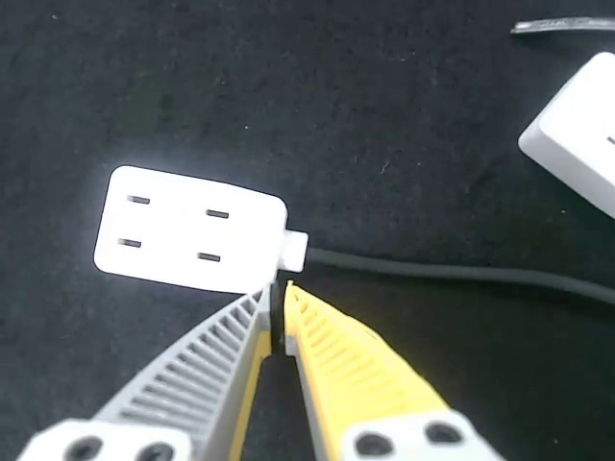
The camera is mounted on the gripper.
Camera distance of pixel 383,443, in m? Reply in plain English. In this image, the depth of pixel 383,443 is roughly 0.070 m.
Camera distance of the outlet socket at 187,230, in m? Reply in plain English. In this image, the depth of the outlet socket at 187,230 is roughly 0.123 m.
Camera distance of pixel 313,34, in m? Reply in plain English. In this image, the depth of pixel 313,34 is roughly 0.137 m.
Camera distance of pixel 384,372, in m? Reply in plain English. In this image, the depth of pixel 384,372 is roughly 0.088 m.
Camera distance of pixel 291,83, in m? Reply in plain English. In this image, the depth of pixel 291,83 is roughly 0.136 m.
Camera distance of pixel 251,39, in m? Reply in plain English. In this image, the depth of pixel 251,39 is roughly 0.137 m.
